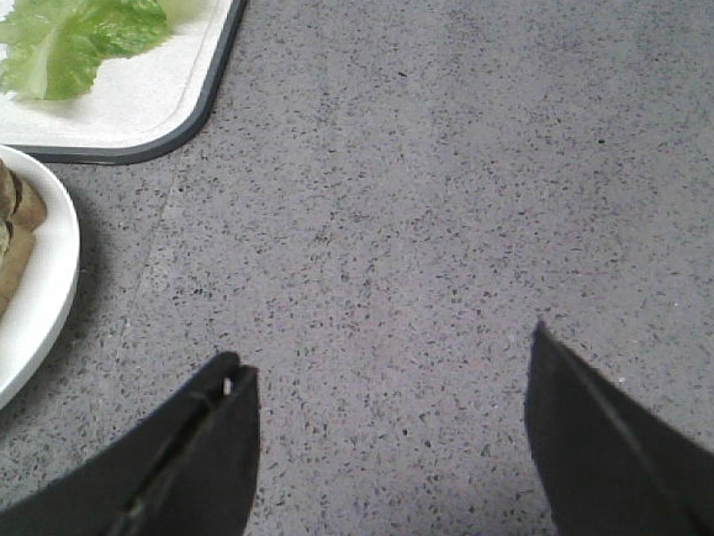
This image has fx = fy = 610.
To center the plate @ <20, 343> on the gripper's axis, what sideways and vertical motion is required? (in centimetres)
The gripper should go 15.7 centimetres to the left and 6.9 centimetres down.
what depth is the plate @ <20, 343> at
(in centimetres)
Roughly 26.3 centimetres from the viewpoint.
